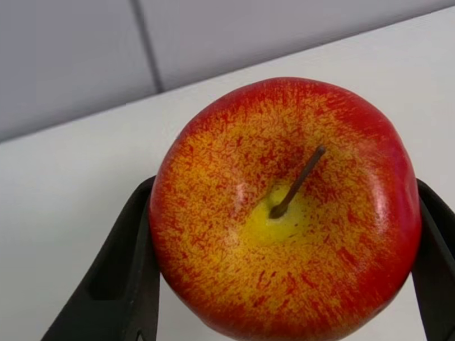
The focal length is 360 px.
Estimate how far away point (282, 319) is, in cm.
8.0
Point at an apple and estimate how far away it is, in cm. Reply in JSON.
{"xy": [287, 279], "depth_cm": 8.1}
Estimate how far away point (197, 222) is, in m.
0.085
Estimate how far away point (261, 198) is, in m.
0.087
